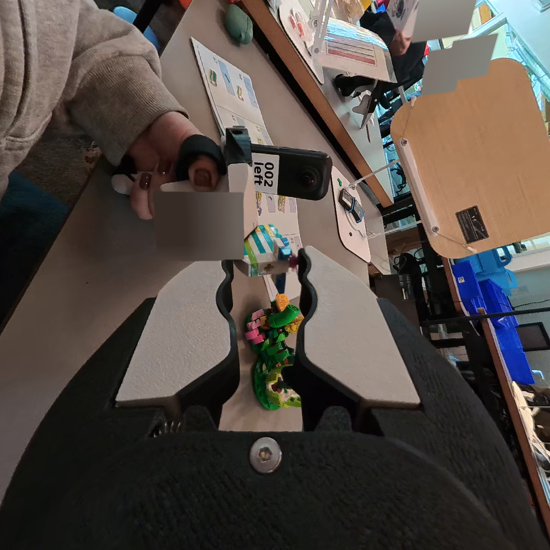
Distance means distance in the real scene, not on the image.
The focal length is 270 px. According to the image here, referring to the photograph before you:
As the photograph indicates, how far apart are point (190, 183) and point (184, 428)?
0.478ft

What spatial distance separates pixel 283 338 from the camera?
31.6 cm

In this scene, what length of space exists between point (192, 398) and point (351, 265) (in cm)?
58.0

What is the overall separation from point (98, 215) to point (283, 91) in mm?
510

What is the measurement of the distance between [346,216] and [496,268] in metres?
1.816

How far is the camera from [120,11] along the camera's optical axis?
1134mm

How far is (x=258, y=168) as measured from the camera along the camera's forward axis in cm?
26.3

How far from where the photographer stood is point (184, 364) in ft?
0.233

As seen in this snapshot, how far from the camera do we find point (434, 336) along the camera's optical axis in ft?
11.783

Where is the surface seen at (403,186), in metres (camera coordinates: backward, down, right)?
(-4.486, -1.467, 2.115)

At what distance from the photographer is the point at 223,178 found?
6.77 inches

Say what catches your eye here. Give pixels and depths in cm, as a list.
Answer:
- green brick model (273, 352): 29.8 cm

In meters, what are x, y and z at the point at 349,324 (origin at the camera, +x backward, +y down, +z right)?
(-0.084, 0.015, 0.023)

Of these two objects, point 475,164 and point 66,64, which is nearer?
point 66,64

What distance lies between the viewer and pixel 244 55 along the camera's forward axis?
47.1 centimetres

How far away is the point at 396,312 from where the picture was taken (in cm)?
9.0

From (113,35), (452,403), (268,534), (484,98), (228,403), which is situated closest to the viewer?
(268,534)

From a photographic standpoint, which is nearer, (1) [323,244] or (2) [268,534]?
(2) [268,534]
